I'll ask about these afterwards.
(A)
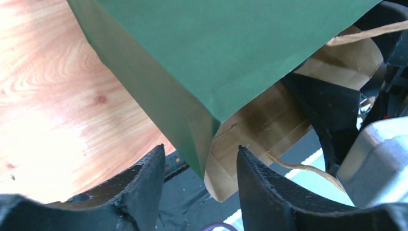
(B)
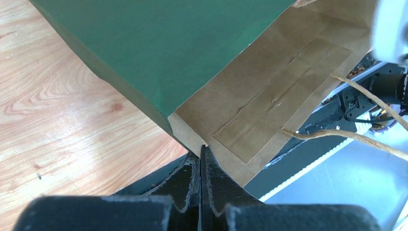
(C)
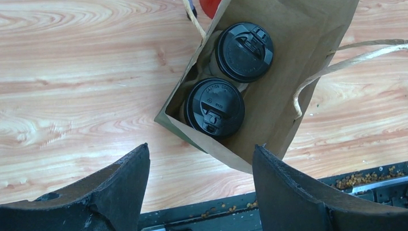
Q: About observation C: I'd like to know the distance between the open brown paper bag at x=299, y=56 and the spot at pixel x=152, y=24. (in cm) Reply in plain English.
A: The Euclidean distance from the open brown paper bag at x=299, y=56 to the spot at pixel x=152, y=24 measures 29.1 centimeters.
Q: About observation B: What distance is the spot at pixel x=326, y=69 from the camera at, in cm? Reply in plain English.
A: The camera depth at the spot at pixel x=326, y=69 is 21.1 centimeters.
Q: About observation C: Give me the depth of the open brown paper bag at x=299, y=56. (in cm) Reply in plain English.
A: In camera coordinates, the open brown paper bag at x=299, y=56 has a depth of 30.7 centimeters.
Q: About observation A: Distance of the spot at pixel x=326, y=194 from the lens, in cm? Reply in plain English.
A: The camera is separated from the spot at pixel x=326, y=194 by 51.9 centimeters.
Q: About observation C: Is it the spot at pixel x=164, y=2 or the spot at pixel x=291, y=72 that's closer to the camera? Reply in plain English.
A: Out of the spot at pixel x=164, y=2 and the spot at pixel x=291, y=72, closest to the camera is the spot at pixel x=291, y=72.
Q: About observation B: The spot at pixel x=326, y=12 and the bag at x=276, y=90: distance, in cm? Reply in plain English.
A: Taking depth into account, the spot at pixel x=326, y=12 and the bag at x=276, y=90 are 9.6 centimeters apart.
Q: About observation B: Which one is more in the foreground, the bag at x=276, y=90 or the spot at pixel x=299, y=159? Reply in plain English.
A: Between the bag at x=276, y=90 and the spot at pixel x=299, y=159, the one more in the foreground is the bag at x=276, y=90.
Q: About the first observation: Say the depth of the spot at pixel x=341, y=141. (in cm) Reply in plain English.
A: The picture puts the spot at pixel x=341, y=141 at a depth of 19.3 centimeters.
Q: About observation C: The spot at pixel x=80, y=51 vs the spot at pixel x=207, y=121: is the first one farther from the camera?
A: yes
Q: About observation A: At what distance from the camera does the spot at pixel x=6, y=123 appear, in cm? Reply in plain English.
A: From where the picture was taken, the spot at pixel x=6, y=123 is about 29.2 centimeters away.
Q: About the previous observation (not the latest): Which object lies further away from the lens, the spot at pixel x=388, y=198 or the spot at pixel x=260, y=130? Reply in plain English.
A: Comparing the spot at pixel x=260, y=130 and the spot at pixel x=388, y=198, the more distant object is the spot at pixel x=388, y=198.
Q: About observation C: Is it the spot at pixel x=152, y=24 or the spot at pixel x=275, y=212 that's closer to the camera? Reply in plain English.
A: The nearer to the camera, of the spot at pixel x=152, y=24 and the spot at pixel x=275, y=212, is the spot at pixel x=275, y=212.
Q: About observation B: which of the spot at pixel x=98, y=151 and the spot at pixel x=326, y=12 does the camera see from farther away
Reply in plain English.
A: Between the spot at pixel x=98, y=151 and the spot at pixel x=326, y=12, the greater distance from the camera belongs to the spot at pixel x=98, y=151.
